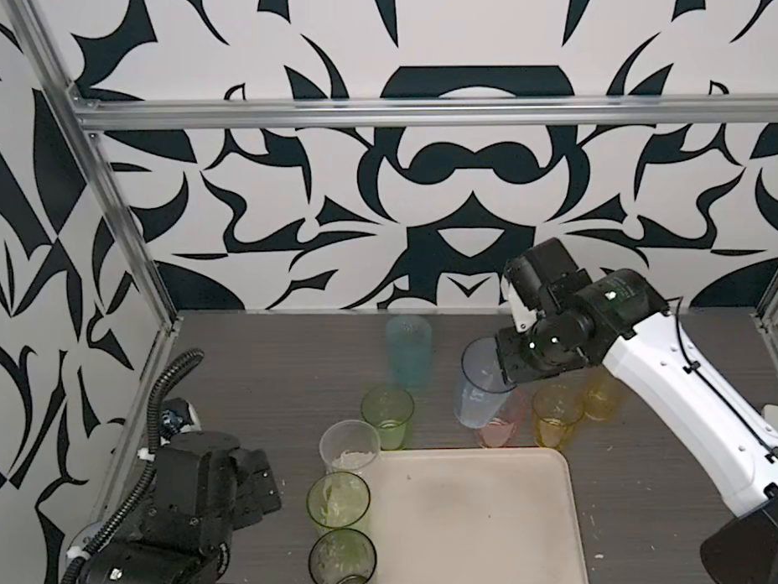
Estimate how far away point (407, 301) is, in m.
1.261
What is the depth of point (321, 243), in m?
1.153
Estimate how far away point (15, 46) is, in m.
0.861
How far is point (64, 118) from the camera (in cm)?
95.0
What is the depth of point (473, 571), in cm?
90.7
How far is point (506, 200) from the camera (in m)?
1.104
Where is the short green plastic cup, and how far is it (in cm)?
(390, 410), 107.1 cm
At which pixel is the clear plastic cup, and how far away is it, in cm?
(345, 444), 90.6 cm
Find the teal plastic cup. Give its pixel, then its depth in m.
(407, 339), 1.089 m
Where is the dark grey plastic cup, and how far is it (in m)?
(343, 572), 0.873 m
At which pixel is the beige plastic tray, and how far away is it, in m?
(463, 536), 0.936 m
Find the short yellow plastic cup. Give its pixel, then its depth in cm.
(553, 413), 105.9 cm
